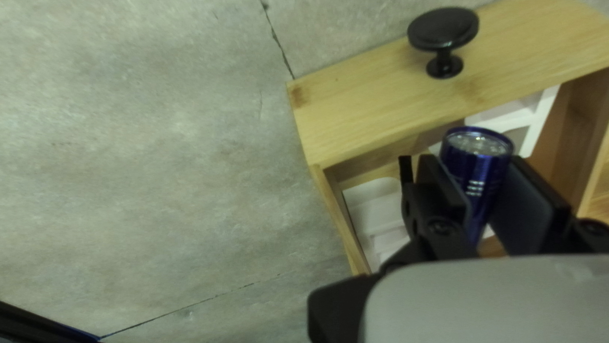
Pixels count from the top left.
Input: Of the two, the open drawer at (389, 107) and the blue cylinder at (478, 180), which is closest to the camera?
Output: the blue cylinder
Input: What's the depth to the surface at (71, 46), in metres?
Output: approx. 0.186 metres
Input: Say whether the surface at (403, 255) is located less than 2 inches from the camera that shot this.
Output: nope
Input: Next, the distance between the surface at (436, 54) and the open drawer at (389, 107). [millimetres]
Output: approx. 42 millimetres
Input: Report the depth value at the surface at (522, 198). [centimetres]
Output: approx. 13.3 centimetres
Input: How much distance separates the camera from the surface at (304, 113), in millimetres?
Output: approx. 195 millimetres
